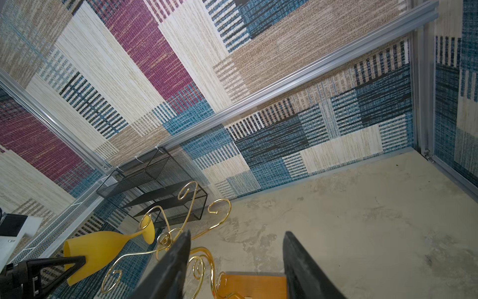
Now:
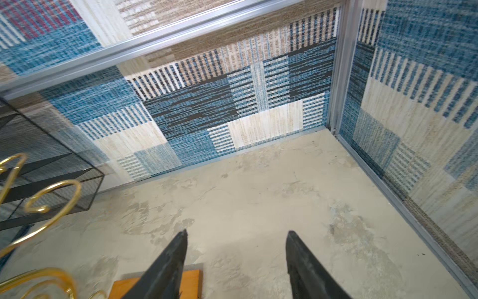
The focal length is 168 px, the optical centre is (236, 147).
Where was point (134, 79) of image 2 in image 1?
[229, 127]
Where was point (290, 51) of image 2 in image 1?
[357, 85]
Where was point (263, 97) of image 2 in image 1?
[333, 126]
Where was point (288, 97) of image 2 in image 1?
[361, 123]
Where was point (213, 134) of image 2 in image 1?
[288, 162]
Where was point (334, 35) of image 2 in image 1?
[406, 62]
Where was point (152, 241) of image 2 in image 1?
[244, 249]
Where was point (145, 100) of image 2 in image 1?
[236, 140]
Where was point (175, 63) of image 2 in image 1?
[258, 112]
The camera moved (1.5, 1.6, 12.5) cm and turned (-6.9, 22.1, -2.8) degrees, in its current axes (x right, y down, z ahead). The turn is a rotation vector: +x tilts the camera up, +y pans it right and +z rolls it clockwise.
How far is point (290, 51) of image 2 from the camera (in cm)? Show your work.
Match in image 1: (357, 85)
Lens distortion: small, but non-square pixels can throw off triangulation
Estimated depth ≈ 44.5 cm
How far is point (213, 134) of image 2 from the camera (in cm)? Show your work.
Match in image 1: (288, 162)
Lens distortion: small
Corrected for the turn = (288, 162) rotated by (6.9, -22.1, 2.8) degrees = (221, 142)
Disparity in x = 221 - 213 = 8 px, too small to triangulate
Estimated depth ≈ 57.9 cm
